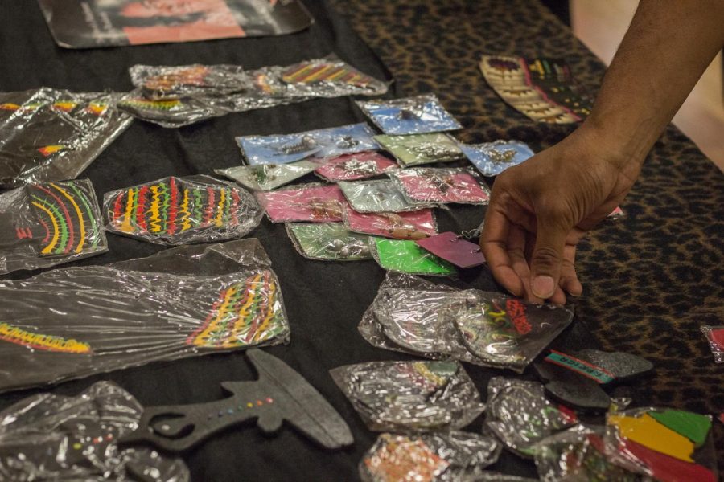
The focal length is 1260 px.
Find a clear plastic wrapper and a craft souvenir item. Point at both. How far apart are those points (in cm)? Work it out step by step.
Clear plastic wrapper: pixel (182, 210), depth ≈ 109.7 cm
Craft souvenir item: pixel (246, 406), depth ≈ 90.1 cm
Difference across the image ≈ 16.2 cm
Depth difference = 109.7 − 90.1 = 19.6 cm
Straight-line distance = √(difference across the image² + depth difference²) = √(16.2² + 19.6²) = 25.4 cm
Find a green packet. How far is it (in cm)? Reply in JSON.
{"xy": [408, 258], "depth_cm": 106.7}
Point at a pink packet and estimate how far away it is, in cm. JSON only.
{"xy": [304, 204], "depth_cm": 112.7}
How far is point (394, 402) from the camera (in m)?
0.92
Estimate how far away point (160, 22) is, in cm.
141.8
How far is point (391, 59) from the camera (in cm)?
141.1
